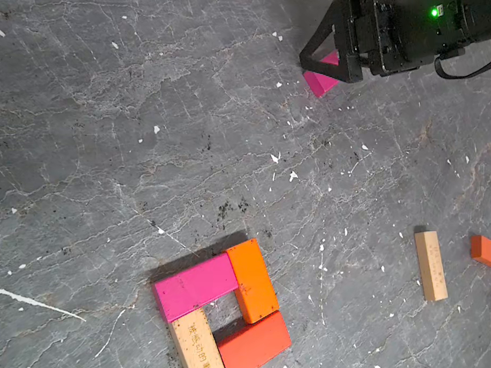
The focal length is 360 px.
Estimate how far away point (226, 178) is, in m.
0.316
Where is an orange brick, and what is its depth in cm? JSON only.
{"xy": [253, 282], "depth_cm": 29.6}
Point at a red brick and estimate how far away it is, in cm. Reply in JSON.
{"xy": [255, 348], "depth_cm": 28.7}
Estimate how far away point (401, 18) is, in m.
0.303
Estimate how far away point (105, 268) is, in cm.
25.4
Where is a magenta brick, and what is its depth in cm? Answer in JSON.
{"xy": [194, 290], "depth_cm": 26.9}
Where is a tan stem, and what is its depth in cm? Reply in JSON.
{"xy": [203, 367], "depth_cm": 26.4}
